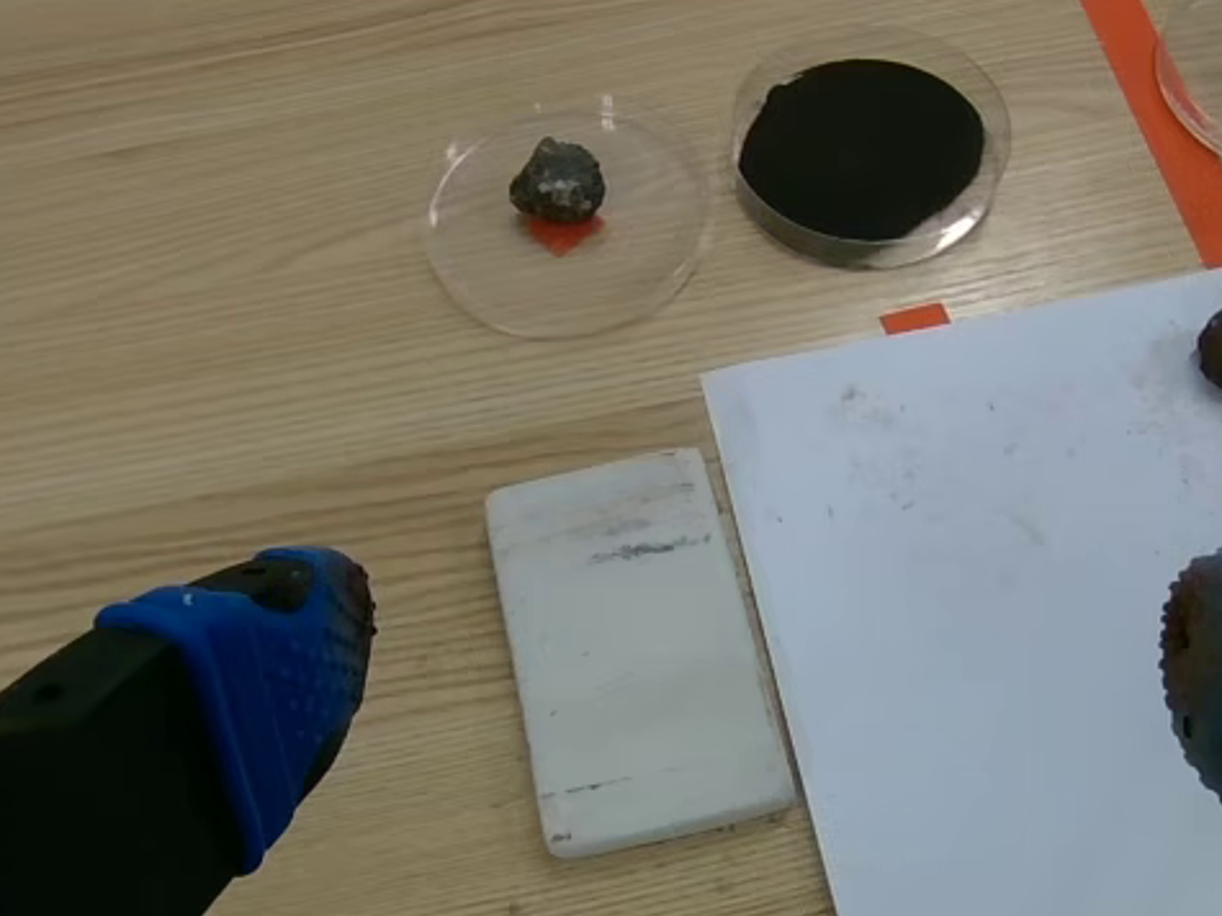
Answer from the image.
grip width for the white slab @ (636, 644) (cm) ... 6.3
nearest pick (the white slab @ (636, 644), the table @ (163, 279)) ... white slab
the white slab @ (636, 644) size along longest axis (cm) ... 10.2
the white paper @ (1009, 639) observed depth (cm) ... 26.8
